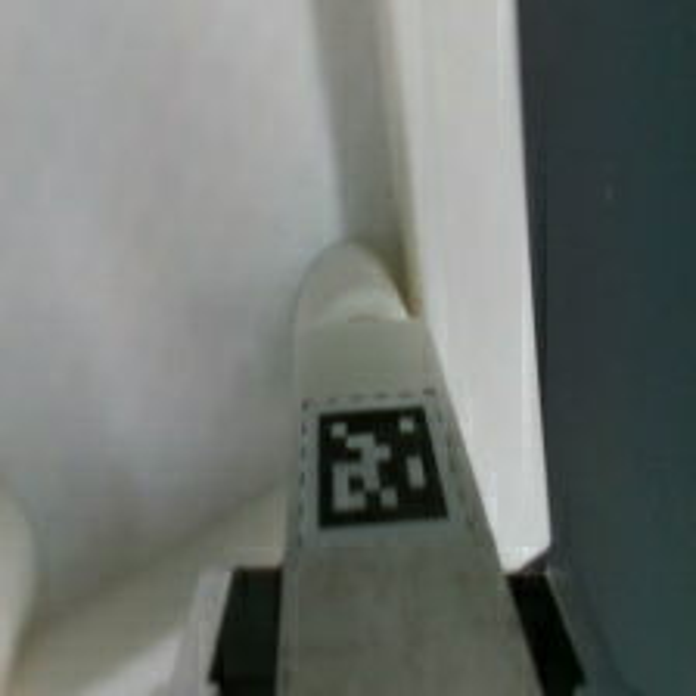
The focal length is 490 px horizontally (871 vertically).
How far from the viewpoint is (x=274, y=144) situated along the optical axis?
0.14m

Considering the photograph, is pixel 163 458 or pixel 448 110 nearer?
pixel 448 110

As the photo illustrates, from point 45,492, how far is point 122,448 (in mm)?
23

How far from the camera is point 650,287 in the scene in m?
0.17

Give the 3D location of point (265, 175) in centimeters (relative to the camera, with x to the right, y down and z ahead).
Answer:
(-2.4, -2.6, 13.6)

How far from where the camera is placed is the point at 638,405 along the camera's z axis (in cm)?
17.5

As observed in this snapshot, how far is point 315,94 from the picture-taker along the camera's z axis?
0.13m

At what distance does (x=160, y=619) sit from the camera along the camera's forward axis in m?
0.14

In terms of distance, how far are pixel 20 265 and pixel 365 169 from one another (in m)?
0.09

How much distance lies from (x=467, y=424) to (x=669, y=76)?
0.09 metres

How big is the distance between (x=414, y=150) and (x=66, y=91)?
8.8cm

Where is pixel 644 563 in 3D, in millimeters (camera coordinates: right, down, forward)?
(112, 48, 190)

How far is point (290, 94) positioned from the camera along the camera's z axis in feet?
0.44

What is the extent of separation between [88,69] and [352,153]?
2.71 inches

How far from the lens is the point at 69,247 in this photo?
0.13 meters

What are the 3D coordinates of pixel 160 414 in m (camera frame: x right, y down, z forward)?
(-0.057, 0.012, 0.146)

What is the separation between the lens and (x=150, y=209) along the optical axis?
13.4 cm

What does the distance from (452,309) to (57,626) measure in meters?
0.13

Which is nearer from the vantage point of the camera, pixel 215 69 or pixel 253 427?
pixel 215 69

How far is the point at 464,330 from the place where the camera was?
0.413 ft
